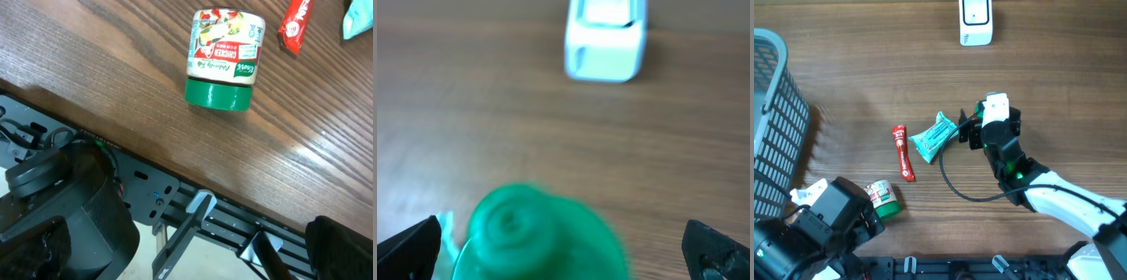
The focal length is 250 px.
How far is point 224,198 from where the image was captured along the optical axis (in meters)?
0.32

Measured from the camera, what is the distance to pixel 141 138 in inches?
11.50

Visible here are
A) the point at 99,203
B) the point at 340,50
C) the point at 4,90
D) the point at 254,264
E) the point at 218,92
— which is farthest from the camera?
the point at 254,264

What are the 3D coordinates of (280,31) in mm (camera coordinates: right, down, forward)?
(102, -117, 268)

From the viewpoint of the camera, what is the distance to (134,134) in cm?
29.0

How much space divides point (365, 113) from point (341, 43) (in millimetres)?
100

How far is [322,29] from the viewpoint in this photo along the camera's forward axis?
0.28m

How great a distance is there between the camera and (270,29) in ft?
0.90

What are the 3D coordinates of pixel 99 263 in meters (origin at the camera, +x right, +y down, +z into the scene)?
(-0.047, 0.067, 0.138)

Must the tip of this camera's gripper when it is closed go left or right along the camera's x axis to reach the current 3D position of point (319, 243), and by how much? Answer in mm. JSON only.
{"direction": "right", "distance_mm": 48}

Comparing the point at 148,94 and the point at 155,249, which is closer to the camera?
the point at 148,94

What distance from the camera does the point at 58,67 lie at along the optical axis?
0.847 ft

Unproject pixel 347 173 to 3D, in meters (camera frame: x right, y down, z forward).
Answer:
(0.227, 0.047, 0.347)

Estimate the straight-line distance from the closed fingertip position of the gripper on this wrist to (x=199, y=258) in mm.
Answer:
285

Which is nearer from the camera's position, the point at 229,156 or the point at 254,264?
the point at 229,156

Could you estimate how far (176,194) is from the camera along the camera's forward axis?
0.918 feet

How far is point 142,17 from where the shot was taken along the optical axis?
0.26 m

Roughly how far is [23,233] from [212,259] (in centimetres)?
32.0

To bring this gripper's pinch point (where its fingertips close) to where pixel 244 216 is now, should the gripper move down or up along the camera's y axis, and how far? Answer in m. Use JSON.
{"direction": "down", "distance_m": 0.064}

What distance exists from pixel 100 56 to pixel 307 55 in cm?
23.1

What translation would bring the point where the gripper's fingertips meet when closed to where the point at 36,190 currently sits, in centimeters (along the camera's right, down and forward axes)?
(-8.2, -0.7, 4.2)

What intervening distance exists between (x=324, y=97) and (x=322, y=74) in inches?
1.15

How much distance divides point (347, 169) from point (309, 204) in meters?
0.07

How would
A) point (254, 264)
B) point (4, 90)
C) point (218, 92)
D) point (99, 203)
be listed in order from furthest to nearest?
point (254, 264) → point (4, 90) → point (218, 92) → point (99, 203)

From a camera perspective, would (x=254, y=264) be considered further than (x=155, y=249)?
Yes

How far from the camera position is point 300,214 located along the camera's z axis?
35.7cm

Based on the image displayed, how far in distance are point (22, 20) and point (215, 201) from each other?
0.902 ft
